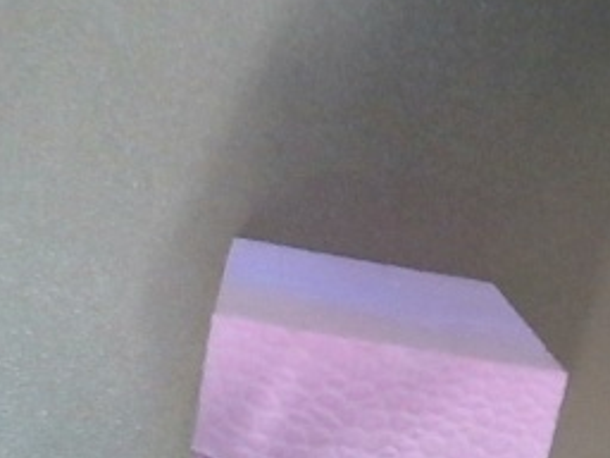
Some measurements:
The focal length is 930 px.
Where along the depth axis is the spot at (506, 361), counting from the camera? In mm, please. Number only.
150

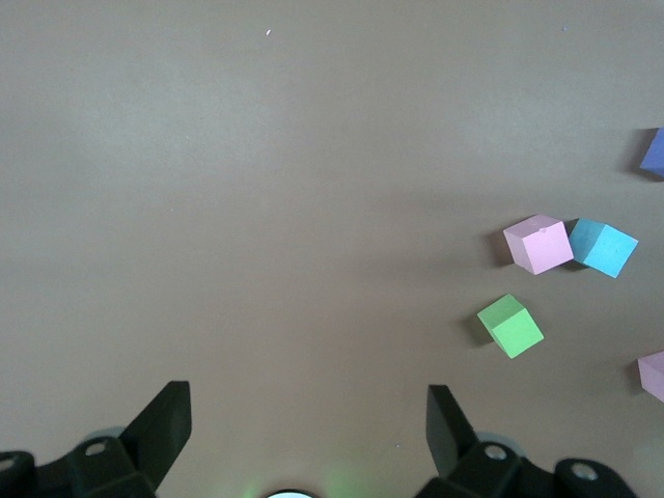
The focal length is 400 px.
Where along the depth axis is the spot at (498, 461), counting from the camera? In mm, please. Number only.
101

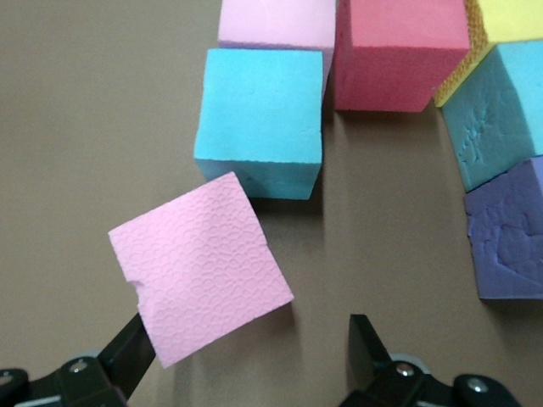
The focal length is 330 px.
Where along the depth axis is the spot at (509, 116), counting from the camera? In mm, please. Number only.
159

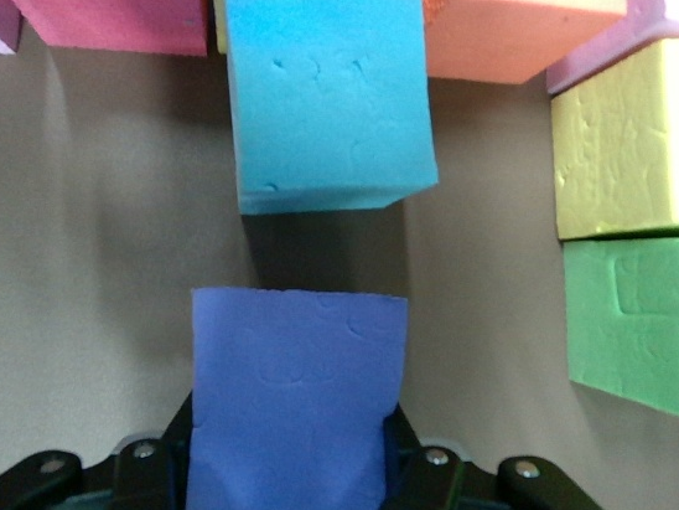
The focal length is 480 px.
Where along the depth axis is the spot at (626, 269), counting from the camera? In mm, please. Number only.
182

